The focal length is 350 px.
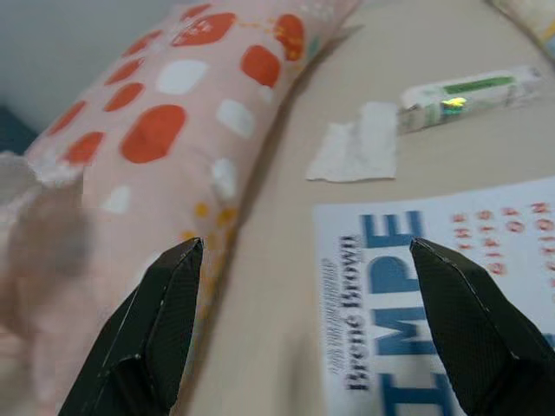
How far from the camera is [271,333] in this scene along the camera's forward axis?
0.919 feet

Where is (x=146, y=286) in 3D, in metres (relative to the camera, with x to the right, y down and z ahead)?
(-0.030, 0.019, 0.079)

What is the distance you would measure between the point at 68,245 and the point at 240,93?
0.695 ft

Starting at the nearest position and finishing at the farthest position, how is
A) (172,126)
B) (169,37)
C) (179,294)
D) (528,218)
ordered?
(179,294)
(528,218)
(172,126)
(169,37)

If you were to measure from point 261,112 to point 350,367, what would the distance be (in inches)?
10.25

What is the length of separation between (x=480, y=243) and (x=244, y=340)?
0.190 m

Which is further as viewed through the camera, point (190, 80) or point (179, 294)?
point (190, 80)

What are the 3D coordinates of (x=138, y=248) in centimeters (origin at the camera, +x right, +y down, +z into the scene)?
(-10.6, 3.4, 26.4)

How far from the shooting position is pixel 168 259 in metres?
0.091

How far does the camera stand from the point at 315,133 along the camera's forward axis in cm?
42.7

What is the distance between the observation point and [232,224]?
1.106 feet

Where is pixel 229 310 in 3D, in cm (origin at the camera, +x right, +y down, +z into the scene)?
(-4.4, 9.3, 30.5)

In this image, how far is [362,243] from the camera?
25.4 centimetres

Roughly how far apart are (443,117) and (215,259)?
0.916 feet

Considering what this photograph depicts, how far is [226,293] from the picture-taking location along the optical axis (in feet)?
1.037

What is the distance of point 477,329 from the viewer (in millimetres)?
75

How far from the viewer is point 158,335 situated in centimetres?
7.1

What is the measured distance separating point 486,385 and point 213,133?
0.959 feet

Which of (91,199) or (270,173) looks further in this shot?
(270,173)

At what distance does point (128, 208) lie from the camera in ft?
0.905

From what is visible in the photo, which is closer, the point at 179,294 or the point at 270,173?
the point at 179,294

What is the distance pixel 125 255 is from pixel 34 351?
4.18 inches

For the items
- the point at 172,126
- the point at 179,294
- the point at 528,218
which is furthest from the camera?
the point at 172,126
